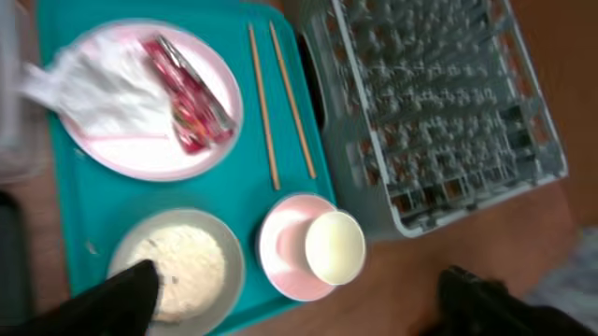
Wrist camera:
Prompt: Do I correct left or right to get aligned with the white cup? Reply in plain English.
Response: Right, that's it.

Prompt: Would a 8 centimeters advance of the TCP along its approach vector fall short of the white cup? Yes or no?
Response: yes

